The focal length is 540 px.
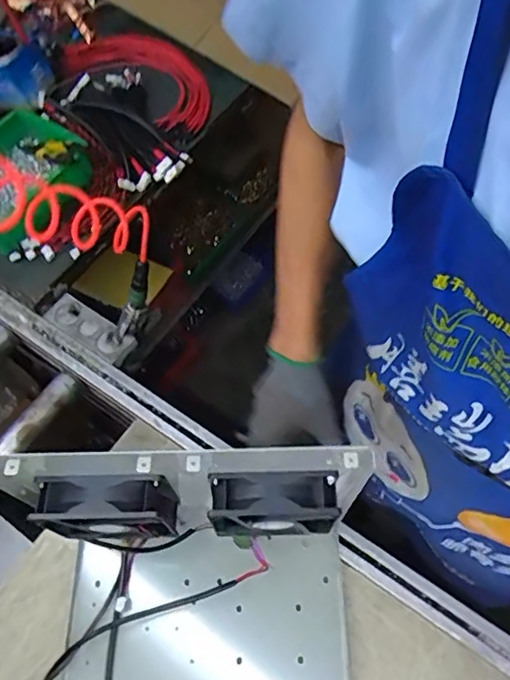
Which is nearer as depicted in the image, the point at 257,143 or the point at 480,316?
the point at 480,316

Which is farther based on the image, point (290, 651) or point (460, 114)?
point (290, 651)

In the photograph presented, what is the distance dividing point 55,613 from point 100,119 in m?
0.83

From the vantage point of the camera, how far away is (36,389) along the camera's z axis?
3.764 ft

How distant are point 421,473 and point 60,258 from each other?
2.153 feet

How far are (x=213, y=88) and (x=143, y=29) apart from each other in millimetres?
240

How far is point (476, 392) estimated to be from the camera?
382 millimetres

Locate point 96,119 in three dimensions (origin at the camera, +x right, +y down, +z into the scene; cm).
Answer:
(-29.7, -41.5, 102.1)

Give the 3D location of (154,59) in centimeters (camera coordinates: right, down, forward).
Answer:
(-20.3, -56.7, 109.9)

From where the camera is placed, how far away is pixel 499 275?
28.1 centimetres

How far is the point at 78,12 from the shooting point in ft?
3.77

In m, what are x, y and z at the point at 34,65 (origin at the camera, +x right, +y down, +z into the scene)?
(-0.416, -0.517, 1.025)

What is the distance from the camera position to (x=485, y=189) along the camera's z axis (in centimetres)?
26.1

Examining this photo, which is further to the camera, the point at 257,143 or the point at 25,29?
the point at 257,143

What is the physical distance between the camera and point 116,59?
3.568 ft

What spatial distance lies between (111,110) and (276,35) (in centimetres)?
69.6

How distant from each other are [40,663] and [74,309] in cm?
49.1

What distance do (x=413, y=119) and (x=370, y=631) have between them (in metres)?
0.58

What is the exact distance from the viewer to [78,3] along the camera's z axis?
116.3cm

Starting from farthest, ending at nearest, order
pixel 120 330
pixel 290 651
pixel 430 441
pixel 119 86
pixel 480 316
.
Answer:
pixel 119 86
pixel 120 330
pixel 290 651
pixel 430 441
pixel 480 316

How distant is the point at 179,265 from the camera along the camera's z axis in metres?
1.29

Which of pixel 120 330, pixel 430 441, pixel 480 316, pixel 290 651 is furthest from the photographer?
pixel 120 330

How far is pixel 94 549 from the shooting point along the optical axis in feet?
2.24
